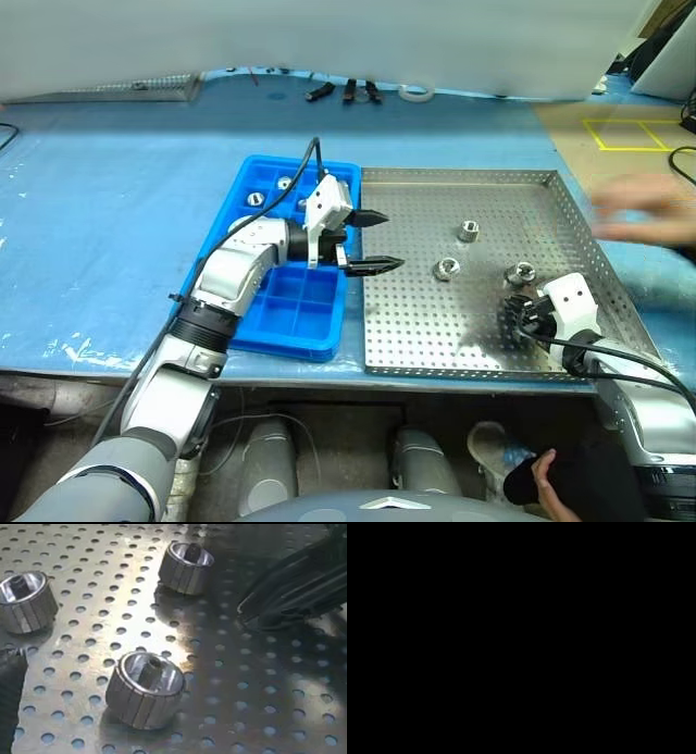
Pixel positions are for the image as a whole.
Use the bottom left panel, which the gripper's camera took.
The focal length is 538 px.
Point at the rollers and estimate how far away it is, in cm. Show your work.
Location: (145, 690)
Endpoints: (109, 679), (178, 702)
Apparent size = √((178 - 109)² + (702 - 679)²) = 73 px
Real size ≈ 3.5 cm
Distance from the camera = focal length × real size / apparent size = 538 × 3.5 / 73 = 25.8 cm
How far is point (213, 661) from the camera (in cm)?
30.4
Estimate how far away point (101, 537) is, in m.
0.418
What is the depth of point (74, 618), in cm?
33.0
